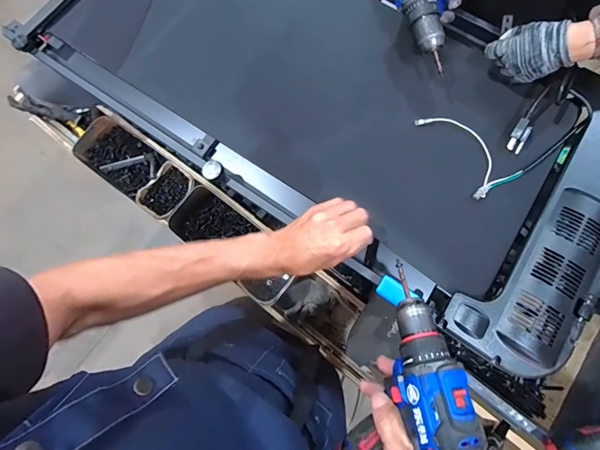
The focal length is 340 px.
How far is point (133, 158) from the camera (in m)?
0.83
